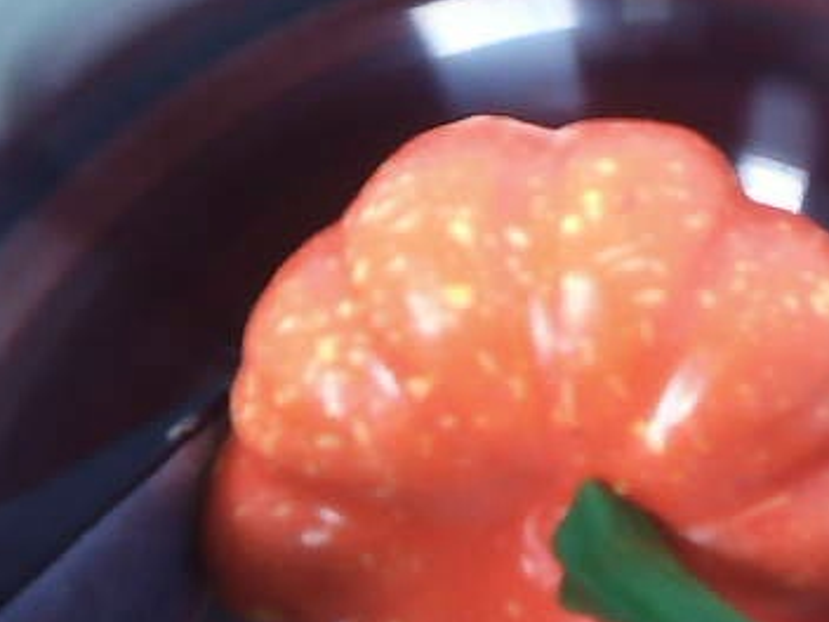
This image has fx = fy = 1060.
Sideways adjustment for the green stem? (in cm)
Right 0.5 cm
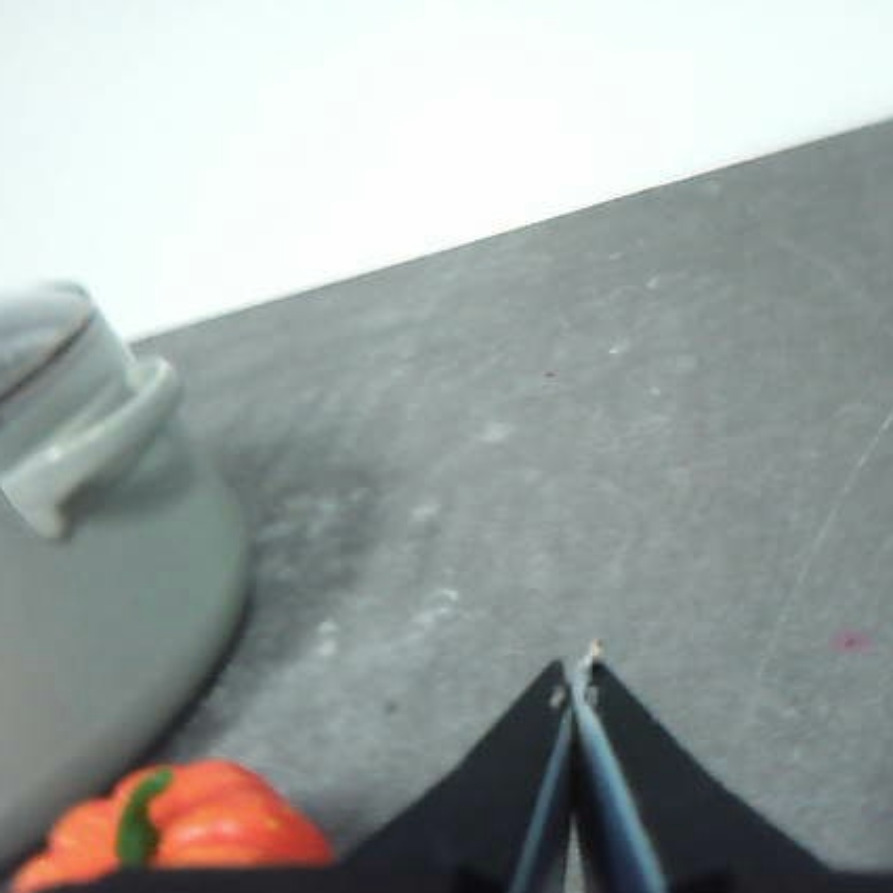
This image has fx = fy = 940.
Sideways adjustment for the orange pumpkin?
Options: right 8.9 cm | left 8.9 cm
left 8.9 cm
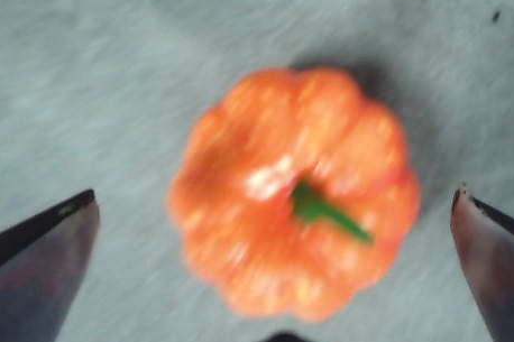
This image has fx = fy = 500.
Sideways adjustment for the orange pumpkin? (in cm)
Right 0.6 cm
